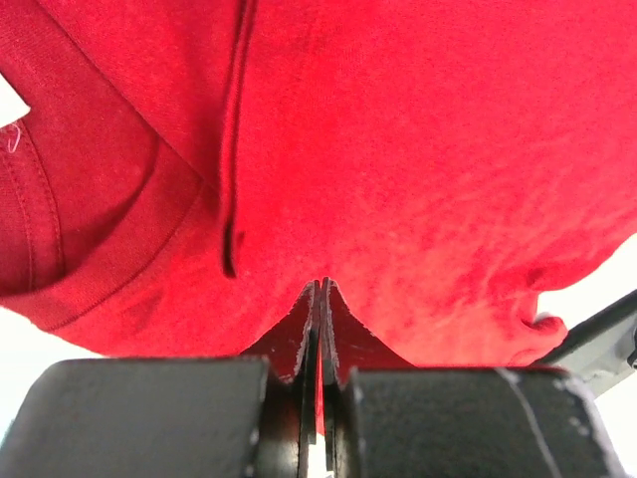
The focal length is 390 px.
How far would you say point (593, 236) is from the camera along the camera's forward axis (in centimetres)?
28.7

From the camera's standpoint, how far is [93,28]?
0.120 metres

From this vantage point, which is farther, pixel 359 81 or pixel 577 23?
pixel 577 23

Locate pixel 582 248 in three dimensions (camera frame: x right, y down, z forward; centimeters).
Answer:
(19.1, 0.6, 28.5)

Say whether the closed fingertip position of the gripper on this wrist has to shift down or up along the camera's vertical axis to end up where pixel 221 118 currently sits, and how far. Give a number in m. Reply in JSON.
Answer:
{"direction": "up", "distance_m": 0.064}

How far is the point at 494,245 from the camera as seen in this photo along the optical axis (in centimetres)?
24.7

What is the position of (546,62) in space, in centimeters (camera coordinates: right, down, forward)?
(11.4, -9.1, 19.7)

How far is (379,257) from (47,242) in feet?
0.494

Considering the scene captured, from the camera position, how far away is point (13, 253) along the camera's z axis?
140mm

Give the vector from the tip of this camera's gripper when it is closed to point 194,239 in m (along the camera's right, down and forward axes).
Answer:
(-0.053, -0.019, 0.016)

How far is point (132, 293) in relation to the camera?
0.530 ft

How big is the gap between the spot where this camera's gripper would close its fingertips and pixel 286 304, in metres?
0.058

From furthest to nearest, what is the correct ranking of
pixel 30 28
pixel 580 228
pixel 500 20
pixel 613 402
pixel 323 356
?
1. pixel 613 402
2. pixel 580 228
3. pixel 500 20
4. pixel 30 28
5. pixel 323 356

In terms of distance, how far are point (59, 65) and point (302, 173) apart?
0.093m

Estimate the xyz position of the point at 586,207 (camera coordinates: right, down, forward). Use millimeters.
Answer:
(182, -23, 268)

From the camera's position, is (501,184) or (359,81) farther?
(501,184)

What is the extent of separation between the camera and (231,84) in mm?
140

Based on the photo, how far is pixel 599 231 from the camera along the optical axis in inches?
11.32

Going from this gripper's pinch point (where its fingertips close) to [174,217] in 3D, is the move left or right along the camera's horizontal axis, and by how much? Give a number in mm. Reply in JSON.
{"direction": "left", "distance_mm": 59}

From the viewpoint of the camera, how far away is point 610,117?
0.236 m

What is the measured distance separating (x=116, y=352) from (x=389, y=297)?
0.144m

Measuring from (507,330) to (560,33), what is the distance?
197mm

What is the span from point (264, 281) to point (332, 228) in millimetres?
42

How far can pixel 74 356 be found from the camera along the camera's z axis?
16.8 cm

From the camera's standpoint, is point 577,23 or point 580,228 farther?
point 580,228

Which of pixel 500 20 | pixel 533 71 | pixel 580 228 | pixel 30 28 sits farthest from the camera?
pixel 580 228

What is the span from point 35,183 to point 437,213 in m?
0.182
